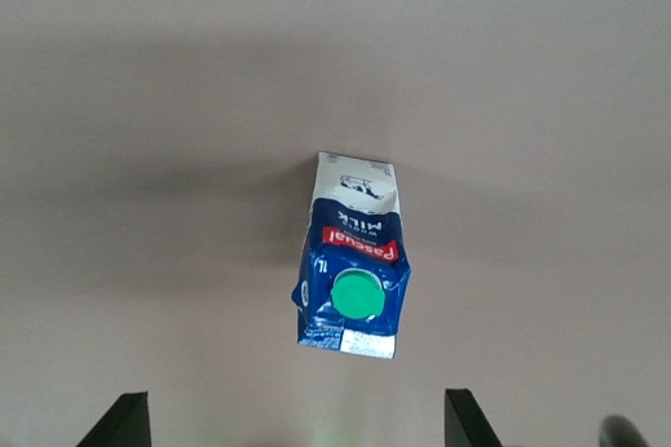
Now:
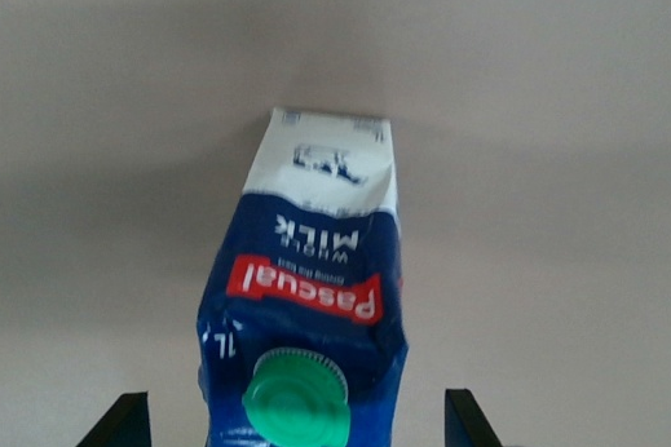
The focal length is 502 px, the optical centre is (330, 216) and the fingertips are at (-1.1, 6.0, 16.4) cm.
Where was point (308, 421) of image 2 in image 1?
[363, 302]
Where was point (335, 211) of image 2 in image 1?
[367, 211]
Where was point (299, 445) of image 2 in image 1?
[357, 315]
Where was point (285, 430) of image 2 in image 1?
[351, 307]
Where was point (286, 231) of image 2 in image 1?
[343, 218]
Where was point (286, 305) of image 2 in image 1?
[351, 250]
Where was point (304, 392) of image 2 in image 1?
[362, 287]
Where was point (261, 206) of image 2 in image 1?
[328, 205]
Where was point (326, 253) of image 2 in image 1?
[365, 231]
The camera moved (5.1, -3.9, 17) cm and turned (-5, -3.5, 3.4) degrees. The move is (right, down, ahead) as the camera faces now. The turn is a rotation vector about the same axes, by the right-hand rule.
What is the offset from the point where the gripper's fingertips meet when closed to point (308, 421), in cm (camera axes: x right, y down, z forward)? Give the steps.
Same point in image 1: (363, 302)
Lens distortion: small
With the camera's turn undone = (363, 302) rotated by (5, 3.5, -3.4) degrees = (397, 255)
Parallax in y = 255 − 421 = -166 px
Pixels from centre = 255 − 216 = 39 px
Depth = (focal length × move down − pixels from centre × move ahead) ÷ parallax = (502 × (-3.9) − 39 × 17) ÷ (-166) = (-1957.8 − 663) ÷ (-166) = -2620.8 ÷ (-166) = 15.8 cm
Right of the camera = (x − centre x) × depth ÷ focal length = (308 − 330) × 15.8 ÷ 502 = -0.7 cm
Down from the camera = (y − centre y) × depth ÷ focal length = (421 − 216) × 15.8 ÷ 502 = 6.5 cm
From the fingertips = (right, down, depth) − fingertips = (-0.7, 6.5, 15.8) − (-1.1, 6.0, 16.4) = (0.4, 0.5, -0.6) cm
Would closing now pinch that exact spot? yes
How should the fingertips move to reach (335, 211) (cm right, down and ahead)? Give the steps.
Same point in image 1: (367, 211)
Lens distortion: small
With the camera's turn undone = (367, 211) rotated by (5, 3.5, -3.4) degrees = (397, 164)
Parallax in x = 397 − 335 = 62 px
Pixels from centre = 397 − 330 = 67 px
Depth = (focal length × move right − pixels from centre × move ahead) ÷ parallax = (502 × 5.1 − 67 × 17) ÷ 62 = (2560.2 − 1139) ÷ 62 = 1421.2 ÷ 62 = 22.9 cm
Right of the camera = (x − centre x) × depth ÷ focal length = (335 − 330) × 22.9 ÷ 502 = 0.2 cm
Down from the camera = (y − centre y) × depth ÷ focal length = (211 − 216) × 22.9 ÷ 502 = -0.2 cm
From the fingertips = (right, down, depth) − fingertips = (0.2, -0.2, 22.9) − (-1.1, 6.0, 16.4) = (1.3, -6.2, 6.5) cm
Would closing now pinch that exact spot? no
